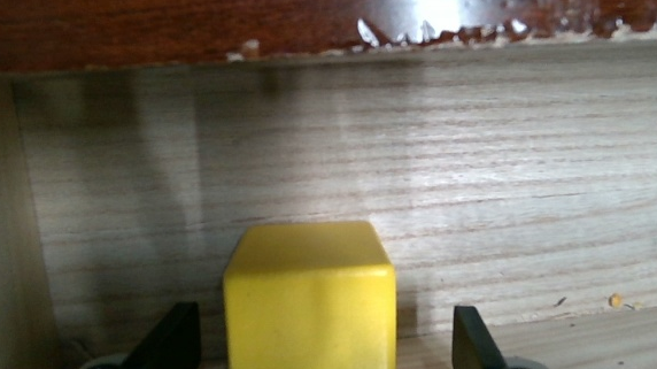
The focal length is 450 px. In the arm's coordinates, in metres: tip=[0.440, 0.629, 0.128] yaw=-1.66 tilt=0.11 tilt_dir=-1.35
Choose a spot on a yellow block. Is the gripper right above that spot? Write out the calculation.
Yellow block: pixel (309, 286)
Going straight down, the gripper lands at: (330, 317)
Gap right in the image ≈ -0.007 m
Gap up in the image ≈ 0.026 m
Image right, in the arm's axes = (cos(yaw), sin(yaw)) = (cos(-1.66), sin(-1.66)) = (-0.089, -0.996)
Image up, in the arm's axes = (-sin(yaw), cos(yaw)) = (0.996, -0.089)
Move = gap right · image right + gap up · image up = -0.007 · (-0.089, -0.996) + 0.026 · (0.996, -0.089) = (0.027, 0.005) m
Goal = tip + move = (0.440, 0.629) + (0.027, 0.005) = (0.467, 0.634) m
Distance to move = √(0.027² + 0.005²) = 0.027 m
Lined up (within 0.02 m)? 0.027 ≥ 0.02, so no
